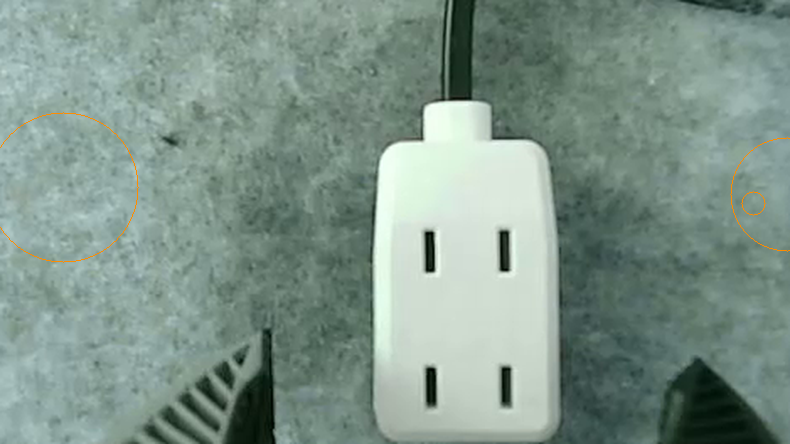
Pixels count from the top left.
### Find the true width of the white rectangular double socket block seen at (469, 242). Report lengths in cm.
2.7cm.

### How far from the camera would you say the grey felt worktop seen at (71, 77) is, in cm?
14.5cm.

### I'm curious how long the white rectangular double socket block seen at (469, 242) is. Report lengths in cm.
5.2cm.

